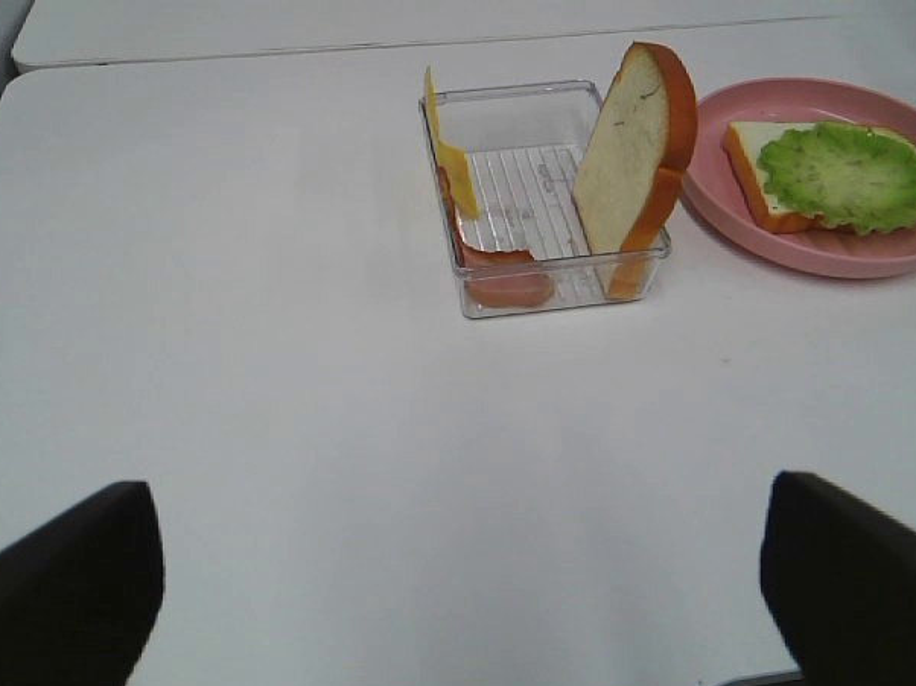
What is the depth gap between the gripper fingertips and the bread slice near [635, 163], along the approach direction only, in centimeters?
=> 35.0 centimetres ahead.
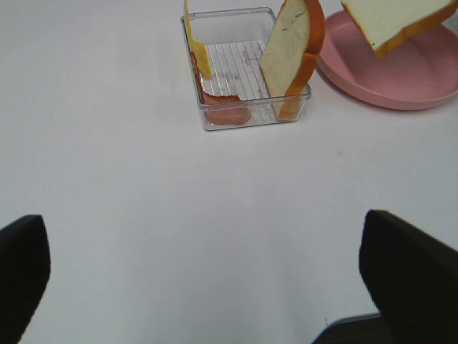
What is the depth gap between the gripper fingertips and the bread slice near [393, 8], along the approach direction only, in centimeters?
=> 37.5 centimetres ahead.
